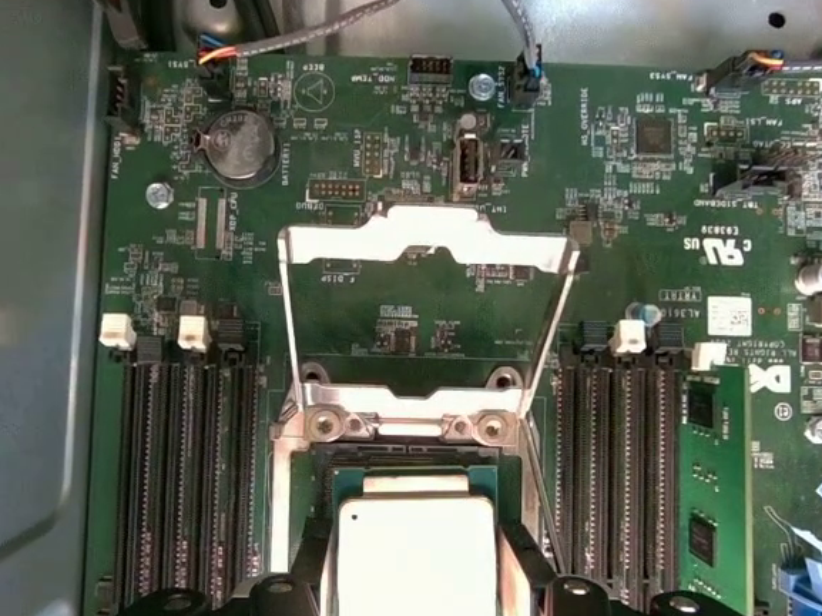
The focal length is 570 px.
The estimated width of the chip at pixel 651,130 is 1 cm.
